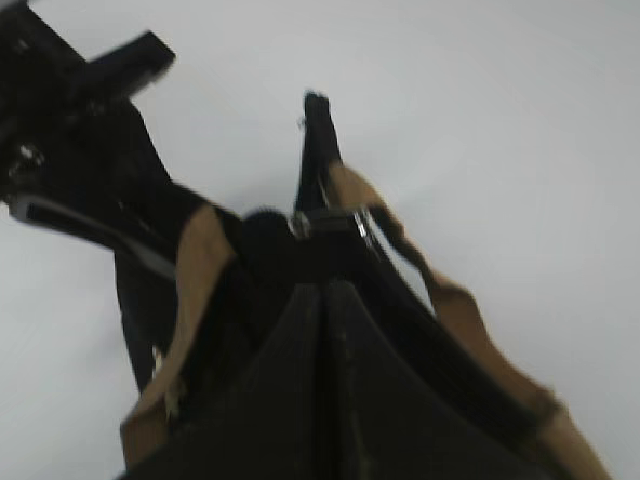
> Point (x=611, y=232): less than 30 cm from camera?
No
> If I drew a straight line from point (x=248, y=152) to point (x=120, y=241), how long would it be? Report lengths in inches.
8.9 in
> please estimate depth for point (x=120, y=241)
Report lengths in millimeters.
213 mm
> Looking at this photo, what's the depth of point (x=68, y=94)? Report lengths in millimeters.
204 mm
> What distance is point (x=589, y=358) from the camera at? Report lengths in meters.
0.343 m
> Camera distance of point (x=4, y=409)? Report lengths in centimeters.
33.2 cm
